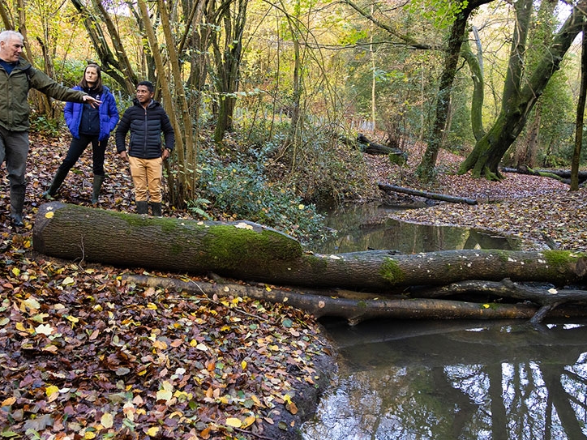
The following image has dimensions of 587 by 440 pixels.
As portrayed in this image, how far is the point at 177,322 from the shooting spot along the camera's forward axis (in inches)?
165

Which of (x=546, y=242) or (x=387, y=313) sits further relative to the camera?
(x=546, y=242)

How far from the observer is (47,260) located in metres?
4.54

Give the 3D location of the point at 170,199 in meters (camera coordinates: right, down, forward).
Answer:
(-2.18, -0.36, 7.28)

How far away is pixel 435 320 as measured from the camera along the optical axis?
5.96 meters

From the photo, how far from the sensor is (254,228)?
211 inches

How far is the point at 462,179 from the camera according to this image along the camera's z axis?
20368 mm

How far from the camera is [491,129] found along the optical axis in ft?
66.0

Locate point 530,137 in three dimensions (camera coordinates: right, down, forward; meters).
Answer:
(16.29, -5.70, 29.89)

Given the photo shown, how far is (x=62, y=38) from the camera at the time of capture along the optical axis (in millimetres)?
9818

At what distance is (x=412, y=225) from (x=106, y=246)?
9407 mm

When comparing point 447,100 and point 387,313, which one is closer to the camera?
point 387,313

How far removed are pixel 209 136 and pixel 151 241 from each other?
27.7 feet

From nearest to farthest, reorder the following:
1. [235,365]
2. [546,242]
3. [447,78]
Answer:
[235,365] → [546,242] → [447,78]

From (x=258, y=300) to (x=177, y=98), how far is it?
146 inches

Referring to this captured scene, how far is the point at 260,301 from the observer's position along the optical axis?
5258 mm

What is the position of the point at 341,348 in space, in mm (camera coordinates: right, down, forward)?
(566, 1522, 5015)

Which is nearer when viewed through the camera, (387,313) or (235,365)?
(235,365)

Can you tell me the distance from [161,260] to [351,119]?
8.74 m

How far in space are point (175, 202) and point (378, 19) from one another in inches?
529

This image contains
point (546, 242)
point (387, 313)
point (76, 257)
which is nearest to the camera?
point (76, 257)

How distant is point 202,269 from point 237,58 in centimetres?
985

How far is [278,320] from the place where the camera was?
506 centimetres
